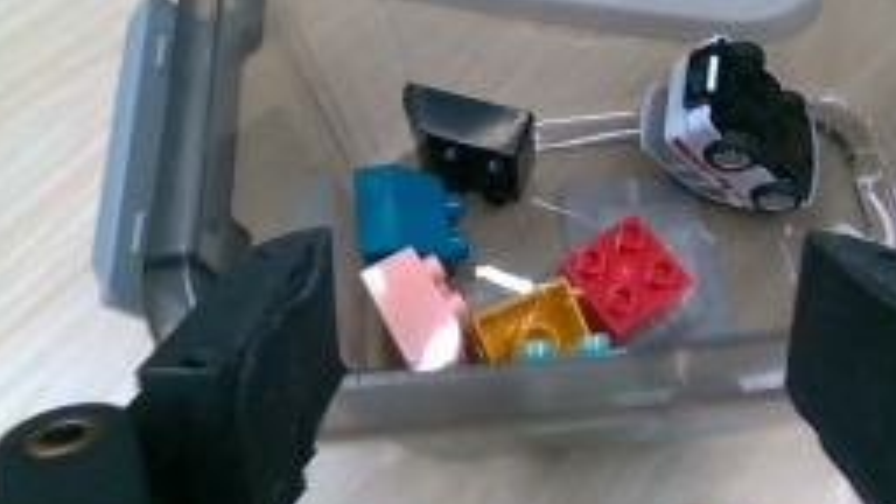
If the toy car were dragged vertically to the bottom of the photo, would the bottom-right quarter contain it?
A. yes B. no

A

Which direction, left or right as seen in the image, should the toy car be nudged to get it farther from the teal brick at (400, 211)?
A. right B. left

A

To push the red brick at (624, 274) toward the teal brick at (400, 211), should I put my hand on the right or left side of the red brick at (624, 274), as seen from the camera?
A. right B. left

A

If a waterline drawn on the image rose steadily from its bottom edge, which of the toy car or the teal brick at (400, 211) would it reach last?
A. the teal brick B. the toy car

B

